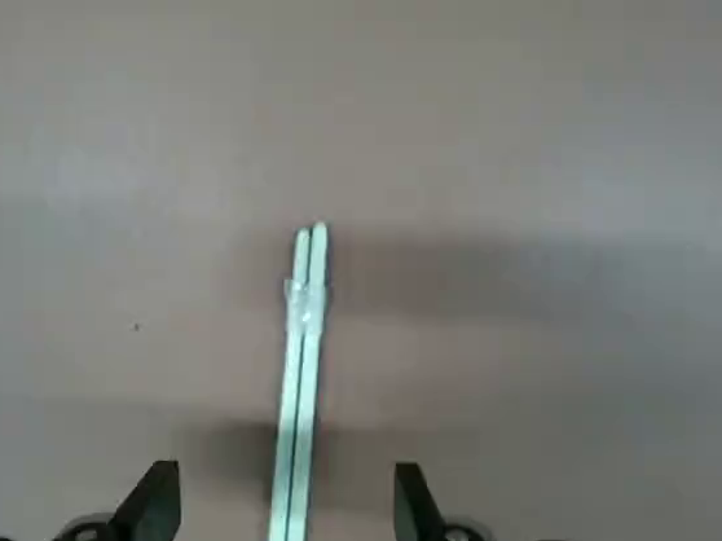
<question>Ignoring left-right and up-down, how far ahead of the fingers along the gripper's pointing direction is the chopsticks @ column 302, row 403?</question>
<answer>About 0.039 m.</answer>
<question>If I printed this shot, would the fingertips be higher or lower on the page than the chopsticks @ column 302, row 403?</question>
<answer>Lower.</answer>
